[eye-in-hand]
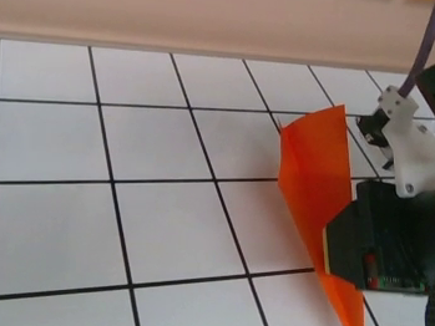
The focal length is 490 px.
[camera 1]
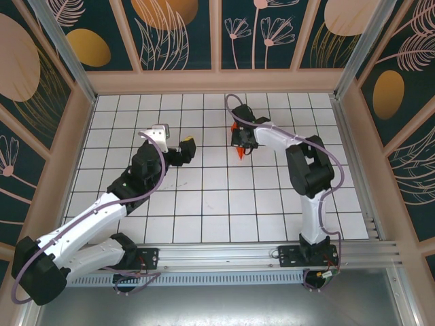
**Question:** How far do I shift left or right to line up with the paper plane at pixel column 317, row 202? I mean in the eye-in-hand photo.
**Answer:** right: 0.110 m

